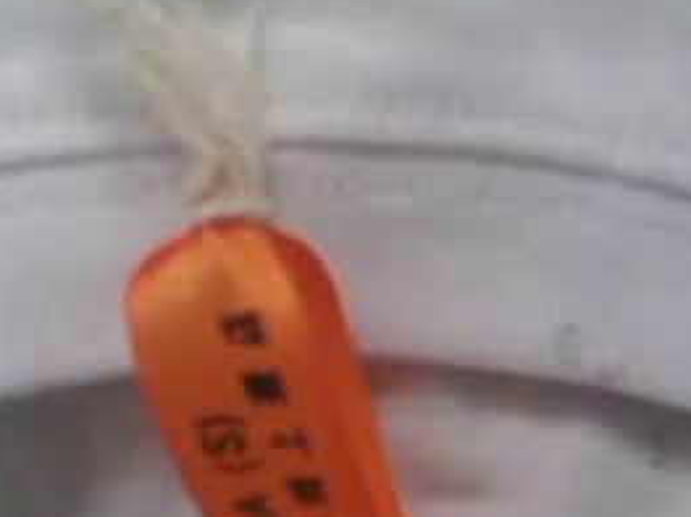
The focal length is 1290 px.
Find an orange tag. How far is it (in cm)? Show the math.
Position in the image: (253, 379)
Opposite edges: (200, 507), (379, 446)
Span in the image = sqrt((379 - 200)^2 + (507 - 446)^2) = 189 px
Actual span: about 1.5 cm
Distance = focal length * actual span / span in the image = 1290 * 1.5 / 189 = 10.2 cm
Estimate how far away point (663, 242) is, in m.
0.107
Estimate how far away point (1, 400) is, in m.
0.110
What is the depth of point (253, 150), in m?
0.105
